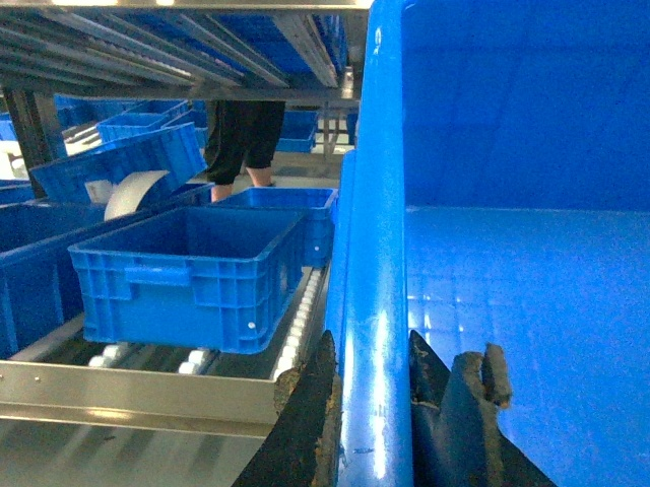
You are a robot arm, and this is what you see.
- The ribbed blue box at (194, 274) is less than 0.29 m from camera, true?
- no
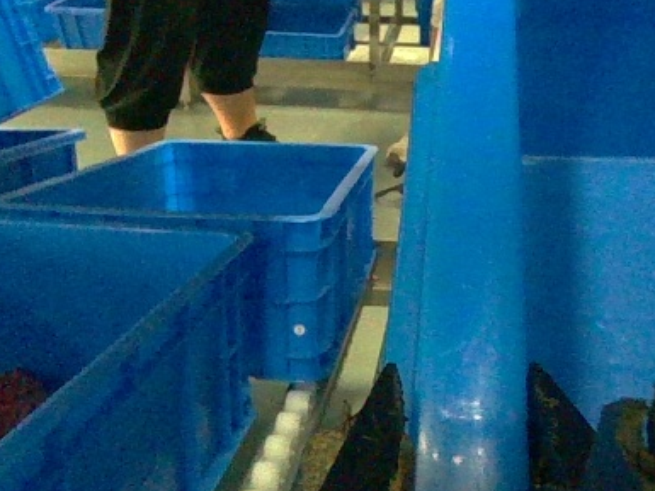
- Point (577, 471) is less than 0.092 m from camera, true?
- yes
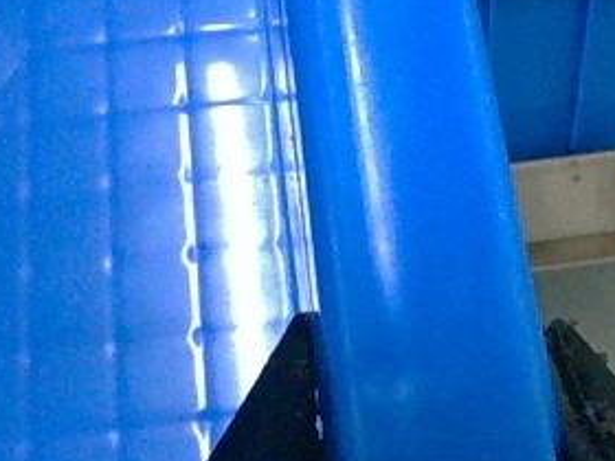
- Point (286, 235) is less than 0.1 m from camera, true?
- no
